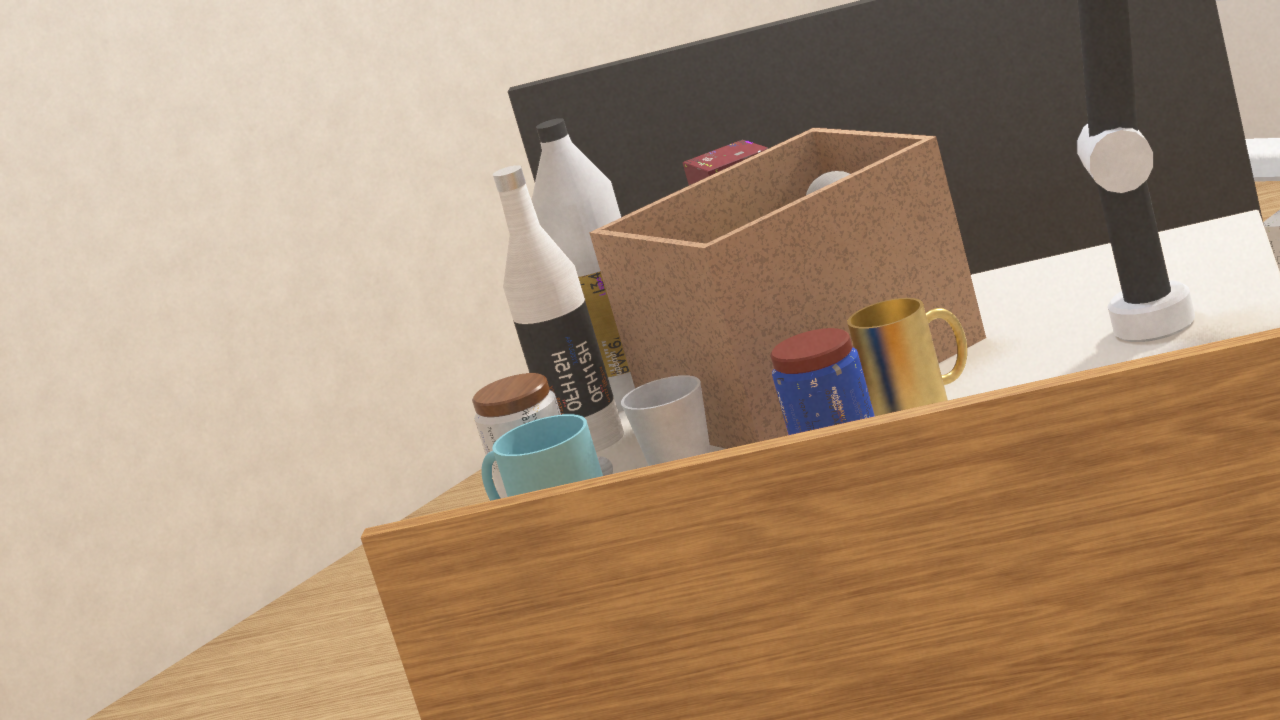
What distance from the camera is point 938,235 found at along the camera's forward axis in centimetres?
282.0

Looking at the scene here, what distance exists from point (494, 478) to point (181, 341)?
8.509 feet

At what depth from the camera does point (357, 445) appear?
553.3cm

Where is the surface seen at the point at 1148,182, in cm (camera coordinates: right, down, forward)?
(58.5, -20.4, 322.7)

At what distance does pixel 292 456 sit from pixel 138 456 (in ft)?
1.19

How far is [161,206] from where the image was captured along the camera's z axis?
518.1 centimetres

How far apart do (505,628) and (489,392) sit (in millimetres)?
422

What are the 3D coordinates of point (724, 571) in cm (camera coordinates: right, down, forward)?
(7.0, 17.4, 230.9)

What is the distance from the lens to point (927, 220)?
281.0 centimetres

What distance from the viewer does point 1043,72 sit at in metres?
3.19

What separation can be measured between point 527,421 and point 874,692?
0.52 meters

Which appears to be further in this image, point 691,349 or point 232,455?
point 232,455

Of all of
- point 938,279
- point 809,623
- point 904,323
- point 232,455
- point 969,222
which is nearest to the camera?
point 809,623

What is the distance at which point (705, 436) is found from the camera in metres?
2.70

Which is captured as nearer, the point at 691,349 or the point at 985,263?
the point at 691,349

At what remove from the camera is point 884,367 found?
265.7cm

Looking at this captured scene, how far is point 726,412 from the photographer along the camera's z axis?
2.75 meters

